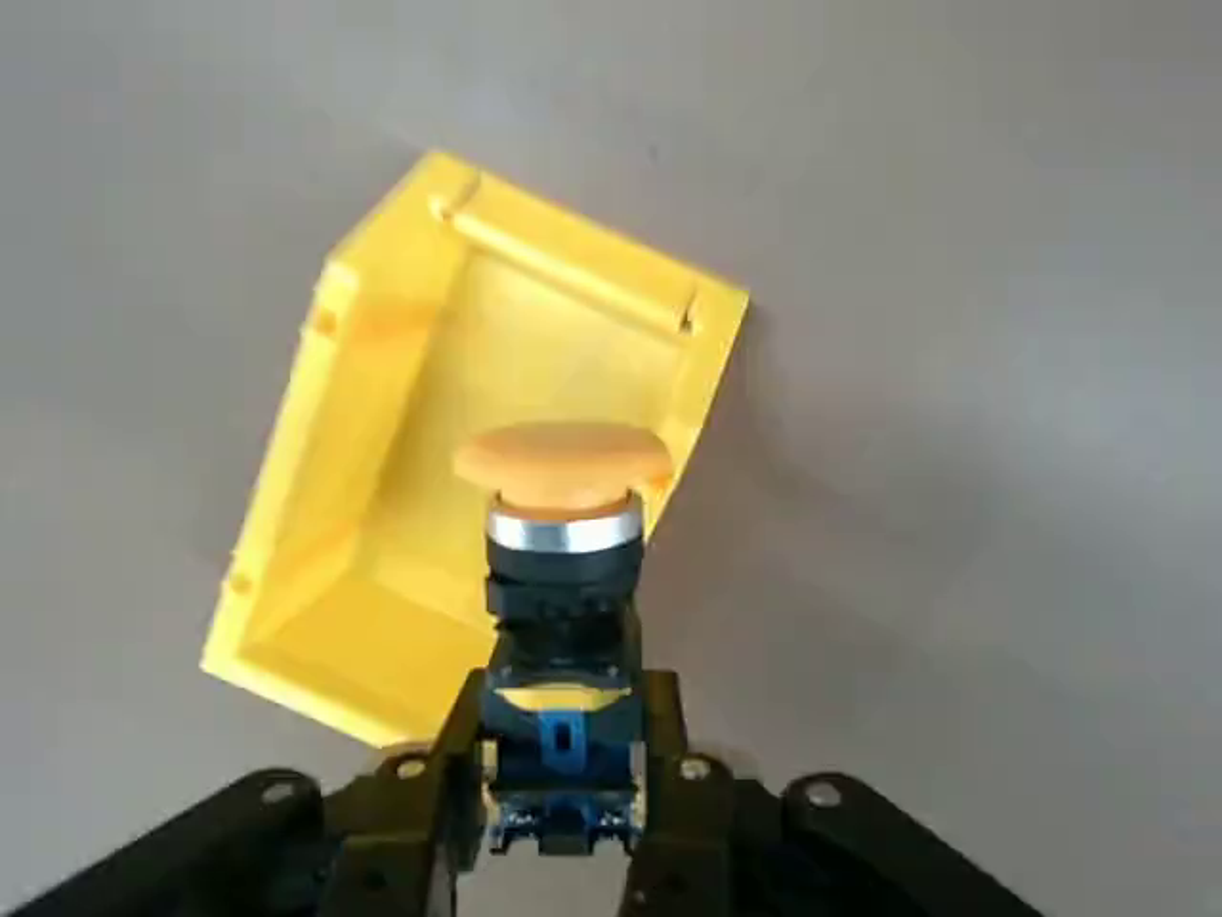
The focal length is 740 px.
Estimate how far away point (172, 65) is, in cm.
25.3
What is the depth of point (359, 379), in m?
0.227
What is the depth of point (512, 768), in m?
0.121
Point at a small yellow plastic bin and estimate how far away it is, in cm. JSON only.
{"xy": [472, 310], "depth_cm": 26.0}
